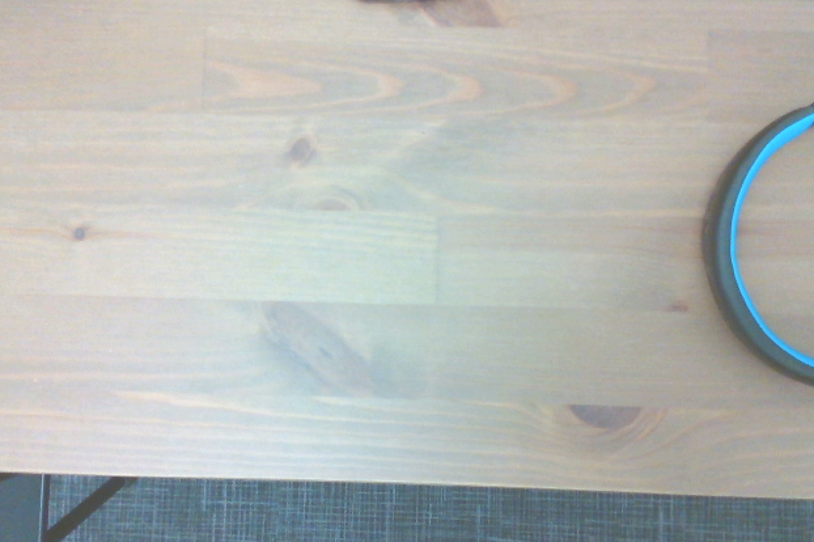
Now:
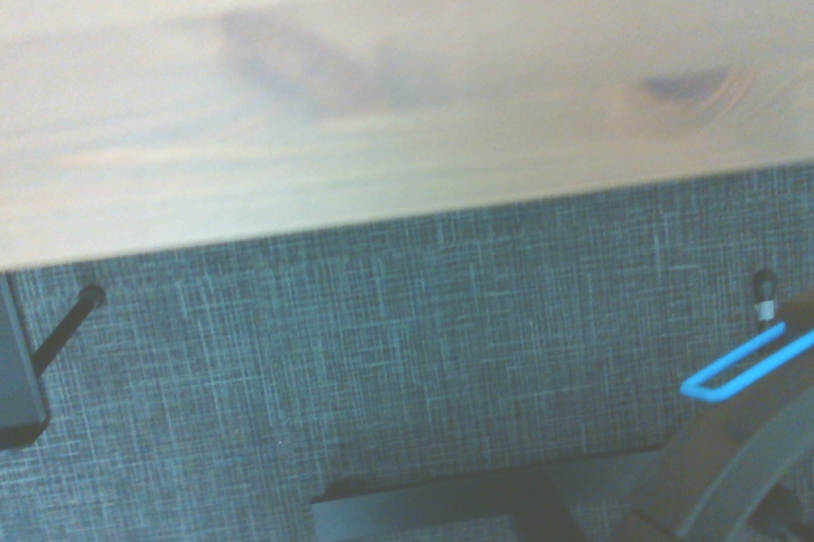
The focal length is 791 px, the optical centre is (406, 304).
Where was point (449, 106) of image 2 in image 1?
[416, 398]
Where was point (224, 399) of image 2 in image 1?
out of view
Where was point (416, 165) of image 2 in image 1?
[383, 439]
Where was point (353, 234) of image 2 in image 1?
hidden
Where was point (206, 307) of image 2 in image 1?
[219, 497]
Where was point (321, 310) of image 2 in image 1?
[326, 522]
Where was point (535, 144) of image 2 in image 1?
[479, 439]
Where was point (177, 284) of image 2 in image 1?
hidden
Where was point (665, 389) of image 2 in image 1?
out of view
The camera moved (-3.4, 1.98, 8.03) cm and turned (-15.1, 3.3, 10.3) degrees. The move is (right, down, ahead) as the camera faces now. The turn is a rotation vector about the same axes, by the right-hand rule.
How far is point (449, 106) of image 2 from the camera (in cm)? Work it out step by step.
Same point in image 1: (416, 398)
Lens distortion: small
Corrected for the turn = (416, 398) rotated by (15.1, -3.3, -10.3) degrees = (368, 190)
Shift in y = 190 - 106 = 84 px
Pixels from centre = 190 - 304 = -114 px
Depth = (focal length · move down - pixels from centre · move ahead) / shift = (791 · 1.98 - (-114) · 8.03) / 84 = (1566.18 - (-915.42)) / 84 = 2481.6 / 84 = 29.5 cm
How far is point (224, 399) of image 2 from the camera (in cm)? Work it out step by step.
Same point in image 1: out of view, so can't triangulate
Estimated depth ≈ 114.4 cm
